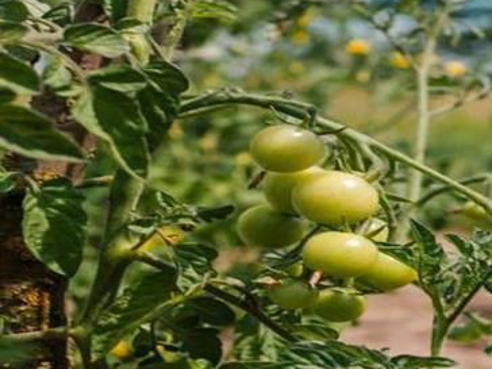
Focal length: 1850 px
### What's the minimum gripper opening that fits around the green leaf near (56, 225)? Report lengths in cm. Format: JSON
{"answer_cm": 3.4}

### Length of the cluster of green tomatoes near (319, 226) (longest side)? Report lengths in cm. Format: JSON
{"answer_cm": 11.9}

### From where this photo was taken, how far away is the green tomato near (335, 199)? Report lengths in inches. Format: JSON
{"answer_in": 40.4}

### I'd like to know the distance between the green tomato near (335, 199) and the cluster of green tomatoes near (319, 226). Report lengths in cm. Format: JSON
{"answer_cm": 5.8}

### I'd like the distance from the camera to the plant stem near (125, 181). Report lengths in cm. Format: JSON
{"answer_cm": 108.9}

